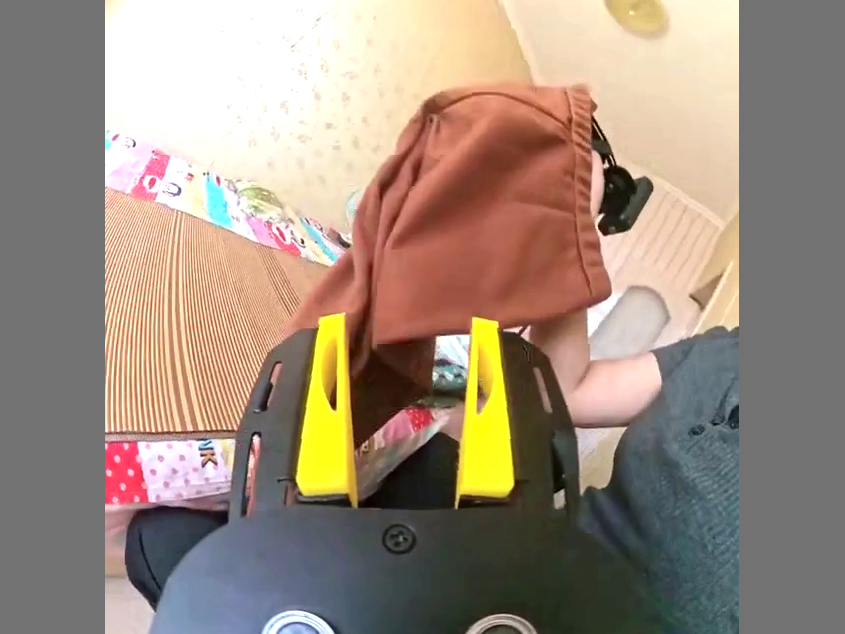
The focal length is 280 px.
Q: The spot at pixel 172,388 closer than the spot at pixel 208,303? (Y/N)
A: Y
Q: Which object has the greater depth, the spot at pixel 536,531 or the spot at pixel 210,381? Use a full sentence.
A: From the camera's viewpoint, the farther of the spot at pixel 536,531 and the spot at pixel 210,381 is the spot at pixel 210,381.
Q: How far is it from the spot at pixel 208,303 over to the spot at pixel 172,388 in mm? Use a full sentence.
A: distance from the spot at pixel 208,303 to the spot at pixel 172,388 is roughly 293 mm
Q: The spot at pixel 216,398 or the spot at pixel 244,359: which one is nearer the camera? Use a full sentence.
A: From the camera's viewpoint, the closer of the spot at pixel 216,398 and the spot at pixel 244,359 is the spot at pixel 216,398.
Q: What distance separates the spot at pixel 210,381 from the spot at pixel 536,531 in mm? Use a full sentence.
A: From the spot at pixel 210,381 to the spot at pixel 536,531 it is 552 mm.
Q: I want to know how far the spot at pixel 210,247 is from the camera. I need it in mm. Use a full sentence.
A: The distance between the lens and the spot at pixel 210,247 is 743 mm.
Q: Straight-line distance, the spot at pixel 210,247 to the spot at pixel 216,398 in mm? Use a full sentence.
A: Measured point to point, the spot at pixel 210,247 and the spot at pixel 216,398 are 615 mm apart.
